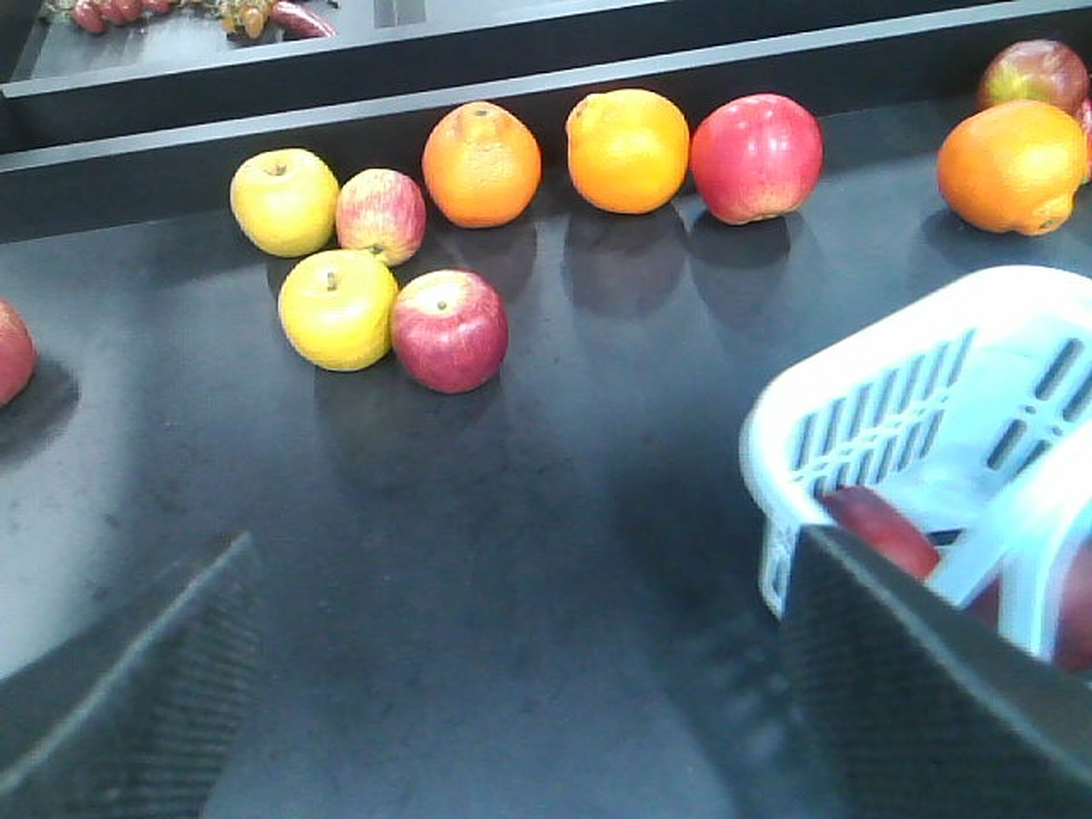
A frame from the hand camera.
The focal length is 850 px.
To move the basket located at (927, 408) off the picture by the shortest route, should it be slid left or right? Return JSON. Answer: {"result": "right"}
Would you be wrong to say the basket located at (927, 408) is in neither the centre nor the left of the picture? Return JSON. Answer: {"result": "no"}
